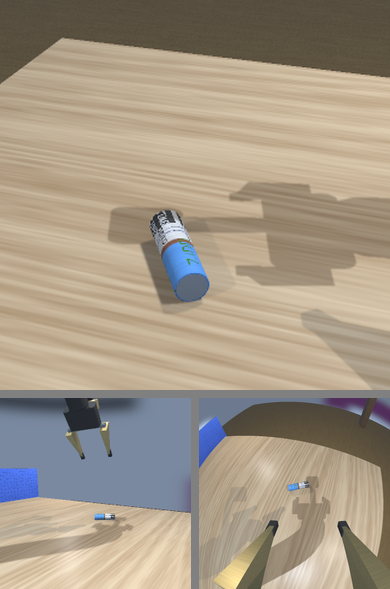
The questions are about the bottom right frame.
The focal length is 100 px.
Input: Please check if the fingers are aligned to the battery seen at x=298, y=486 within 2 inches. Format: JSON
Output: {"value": true}
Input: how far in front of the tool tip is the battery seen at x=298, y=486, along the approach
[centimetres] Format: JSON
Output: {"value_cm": 23.4}
